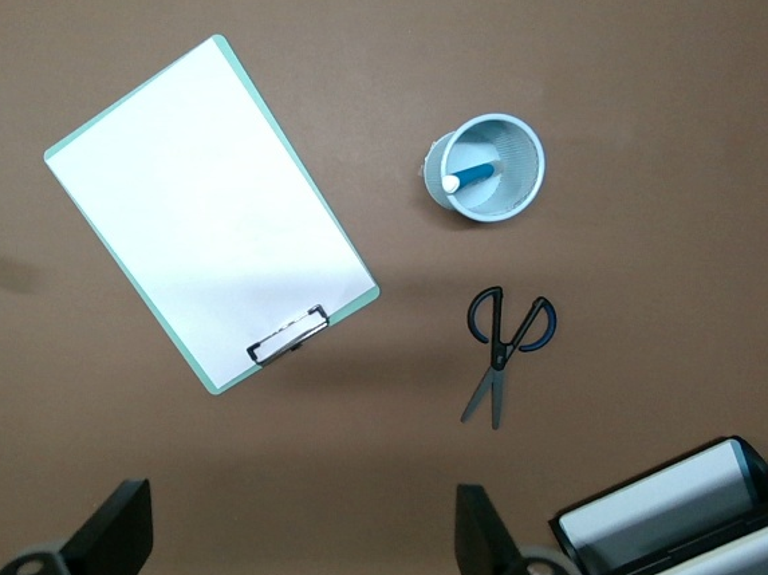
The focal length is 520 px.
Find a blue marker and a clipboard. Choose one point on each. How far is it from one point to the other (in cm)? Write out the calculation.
Blue marker: pixel (453, 181), depth ≈ 43.4 cm
Clipboard: pixel (185, 177), depth ≈ 53.1 cm
Difference across the image ≈ 25.6 cm
Depth difference = 53.1 - 43.4 = 9.7 cm
Straight-line distance = sqrt(difference across the image^2 + depth difference^2) = sqrt(25.6^2 + 9.7^2) = 27.4 cm
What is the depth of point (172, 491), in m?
0.603
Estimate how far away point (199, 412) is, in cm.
58.4
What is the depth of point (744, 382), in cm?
58.2
